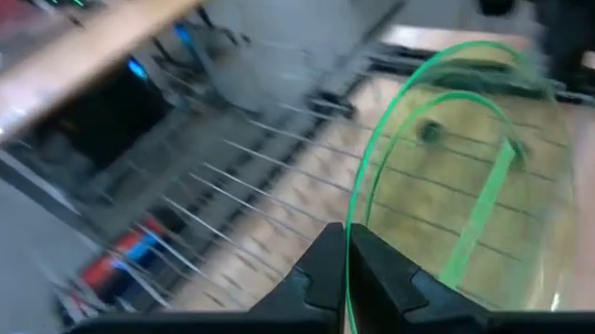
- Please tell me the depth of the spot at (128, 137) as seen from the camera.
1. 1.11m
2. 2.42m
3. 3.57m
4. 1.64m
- 2
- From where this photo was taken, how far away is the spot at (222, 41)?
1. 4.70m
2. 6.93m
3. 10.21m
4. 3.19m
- 4
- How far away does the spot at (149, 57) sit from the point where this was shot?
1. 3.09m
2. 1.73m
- 1
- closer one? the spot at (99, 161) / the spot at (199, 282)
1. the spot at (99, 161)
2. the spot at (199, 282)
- 2
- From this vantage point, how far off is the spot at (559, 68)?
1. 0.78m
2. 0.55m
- 2
